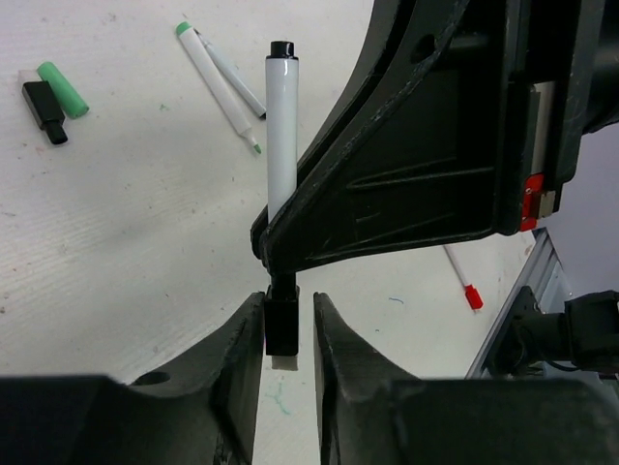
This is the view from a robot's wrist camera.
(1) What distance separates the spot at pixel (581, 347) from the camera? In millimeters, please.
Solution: 434 mm
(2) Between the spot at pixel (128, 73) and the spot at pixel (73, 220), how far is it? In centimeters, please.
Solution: 11.1 cm
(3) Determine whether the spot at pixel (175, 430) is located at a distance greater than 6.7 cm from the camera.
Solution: No
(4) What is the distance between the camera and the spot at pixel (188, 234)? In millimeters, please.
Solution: 257 mm
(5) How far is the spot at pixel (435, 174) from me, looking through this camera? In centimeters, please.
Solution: 12.5 cm
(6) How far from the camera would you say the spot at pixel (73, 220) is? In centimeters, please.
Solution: 21.3 cm
